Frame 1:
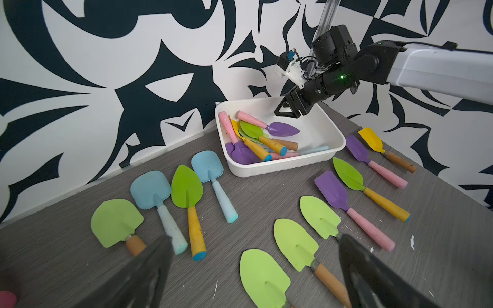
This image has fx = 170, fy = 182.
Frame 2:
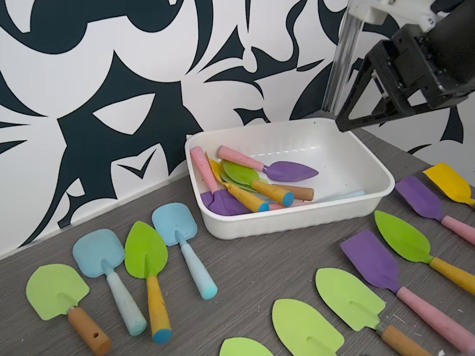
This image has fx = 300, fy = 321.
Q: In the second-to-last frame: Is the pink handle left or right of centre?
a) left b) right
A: b
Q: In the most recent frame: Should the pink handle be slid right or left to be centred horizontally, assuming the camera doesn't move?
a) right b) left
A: b
